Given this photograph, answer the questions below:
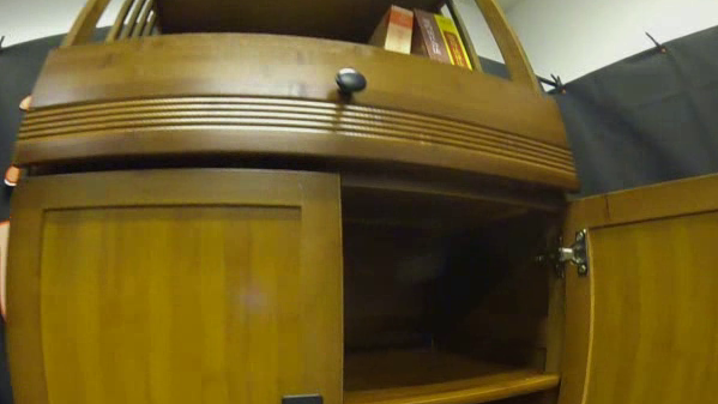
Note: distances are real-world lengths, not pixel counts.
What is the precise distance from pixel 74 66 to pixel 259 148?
0.212 metres

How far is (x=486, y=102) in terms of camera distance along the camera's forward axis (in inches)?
15.48

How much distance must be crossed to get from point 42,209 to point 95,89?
127 mm

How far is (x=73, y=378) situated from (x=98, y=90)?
27.5 cm

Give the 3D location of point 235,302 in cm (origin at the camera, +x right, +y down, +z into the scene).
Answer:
(-9.2, 8.3, 26.4)

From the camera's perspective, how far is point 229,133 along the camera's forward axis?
0.940 ft

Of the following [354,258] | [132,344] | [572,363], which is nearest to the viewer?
[132,344]

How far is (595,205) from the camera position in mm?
373

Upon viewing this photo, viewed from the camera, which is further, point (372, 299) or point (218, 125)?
point (372, 299)

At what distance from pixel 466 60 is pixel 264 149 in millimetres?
477

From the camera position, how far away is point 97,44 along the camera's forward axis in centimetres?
28.6

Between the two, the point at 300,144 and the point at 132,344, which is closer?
the point at 132,344

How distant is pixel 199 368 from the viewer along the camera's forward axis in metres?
0.240

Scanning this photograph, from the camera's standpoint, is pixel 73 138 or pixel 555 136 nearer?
pixel 73 138

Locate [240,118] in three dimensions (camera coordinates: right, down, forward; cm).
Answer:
(-9.1, -8.0, 29.4)

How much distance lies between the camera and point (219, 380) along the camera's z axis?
0.796 ft

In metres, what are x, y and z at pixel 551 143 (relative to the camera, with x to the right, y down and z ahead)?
(0.228, -0.091, 0.414)

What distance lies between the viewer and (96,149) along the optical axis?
0.813ft

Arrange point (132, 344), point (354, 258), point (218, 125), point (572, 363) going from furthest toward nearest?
1. point (354, 258)
2. point (572, 363)
3. point (218, 125)
4. point (132, 344)

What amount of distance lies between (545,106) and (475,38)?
843 mm

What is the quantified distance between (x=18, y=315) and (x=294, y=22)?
2.660 ft

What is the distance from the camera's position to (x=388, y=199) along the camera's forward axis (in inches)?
15.42

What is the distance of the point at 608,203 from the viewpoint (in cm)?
35.9
